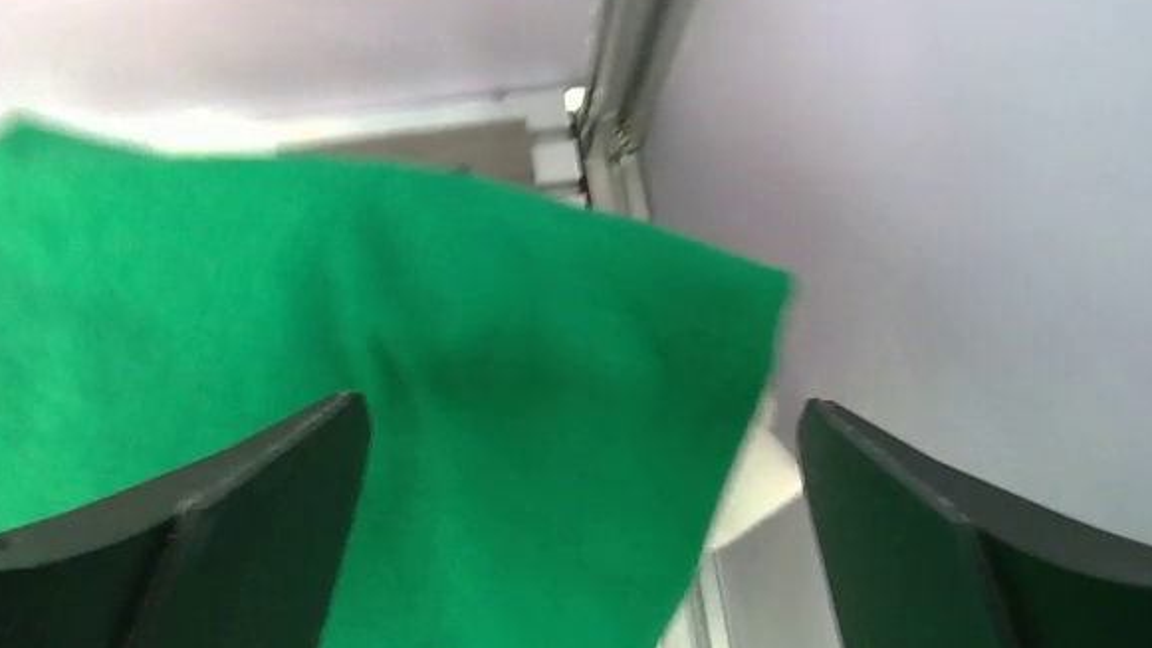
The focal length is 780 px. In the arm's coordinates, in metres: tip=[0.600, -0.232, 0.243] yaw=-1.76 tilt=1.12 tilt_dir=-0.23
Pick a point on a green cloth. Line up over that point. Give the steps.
Green cloth: at (560, 365)
Going straight down, the gripper lands at: (558, 442)
Gap right in the image ≈ 0.000 m
Gap up in the image ≈ 0.021 m
Image right, in the arm's axes = (cos(yaw), sin(yaw)) = (cos(-1.76), sin(-1.76)) = (-0.188, -0.982)
Image up, in the arm's axes = (-sin(yaw), cos(yaw)) = (0.982, -0.188)
Move = gap right × image right + gap up × image up = 0.000 × (-0.188, -0.982) + 0.021 × (0.982, -0.188) = (0.021, -0.004) m
Goal = tip + move = (0.600, -0.232) + (0.021, -0.004) = (0.621, -0.236) m
Length of the move = √(0.021² + (-0.004)²) = 0.021 m
Lined up to begin with (within 0.02 m)? 0.021 ≥ 0.02, so no
